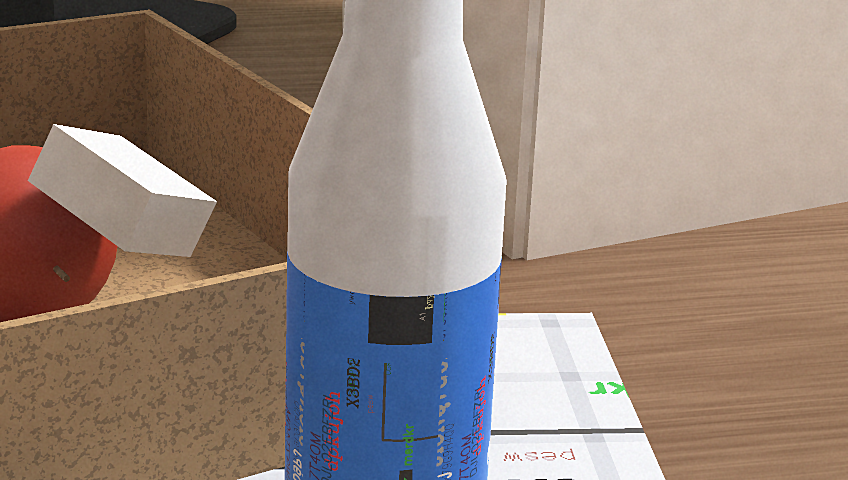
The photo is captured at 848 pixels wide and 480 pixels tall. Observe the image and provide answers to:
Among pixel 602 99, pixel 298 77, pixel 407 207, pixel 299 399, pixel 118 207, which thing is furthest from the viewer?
pixel 298 77

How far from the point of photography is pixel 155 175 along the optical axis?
24.70 inches

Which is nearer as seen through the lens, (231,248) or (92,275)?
(92,275)

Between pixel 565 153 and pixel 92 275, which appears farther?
pixel 565 153

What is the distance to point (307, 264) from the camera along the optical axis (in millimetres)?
466

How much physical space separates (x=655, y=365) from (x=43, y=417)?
254 mm

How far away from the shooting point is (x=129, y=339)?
545 mm

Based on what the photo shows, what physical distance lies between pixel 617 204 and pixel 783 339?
0.367ft

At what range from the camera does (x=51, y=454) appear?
1.786 feet

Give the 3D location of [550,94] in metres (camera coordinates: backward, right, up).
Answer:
(-0.742, 0.054, 0.062)

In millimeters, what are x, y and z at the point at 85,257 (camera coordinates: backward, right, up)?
(-654, -128, -7)

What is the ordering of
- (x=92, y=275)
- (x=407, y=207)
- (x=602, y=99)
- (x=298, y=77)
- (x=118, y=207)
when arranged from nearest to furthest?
(x=407, y=207)
(x=118, y=207)
(x=92, y=275)
(x=602, y=99)
(x=298, y=77)

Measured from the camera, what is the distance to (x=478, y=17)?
764 millimetres

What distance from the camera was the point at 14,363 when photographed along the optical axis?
0.526m

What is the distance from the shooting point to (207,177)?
2.650 ft

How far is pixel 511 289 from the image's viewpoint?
0.741 metres

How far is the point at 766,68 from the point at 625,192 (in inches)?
3.48

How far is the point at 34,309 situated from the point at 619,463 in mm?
226

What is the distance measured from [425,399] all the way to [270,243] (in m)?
0.302

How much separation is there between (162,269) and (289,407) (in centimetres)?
25.6

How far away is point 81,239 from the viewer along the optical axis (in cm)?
65.1

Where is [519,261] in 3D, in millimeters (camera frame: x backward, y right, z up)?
(-768, 42, -10)

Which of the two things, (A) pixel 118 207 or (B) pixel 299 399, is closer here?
(B) pixel 299 399
